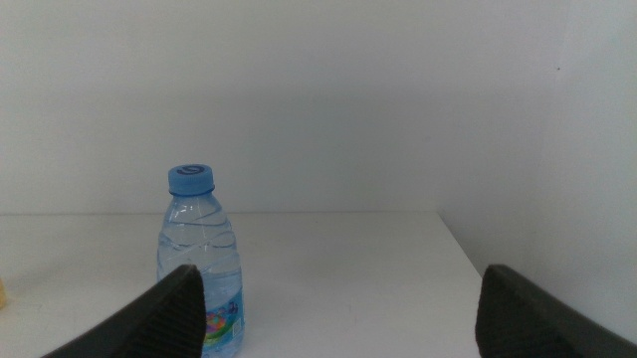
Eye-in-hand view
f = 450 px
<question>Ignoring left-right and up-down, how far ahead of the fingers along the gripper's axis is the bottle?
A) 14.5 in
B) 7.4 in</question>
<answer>B) 7.4 in</answer>
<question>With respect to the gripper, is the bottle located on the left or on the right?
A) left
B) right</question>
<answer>A) left</answer>
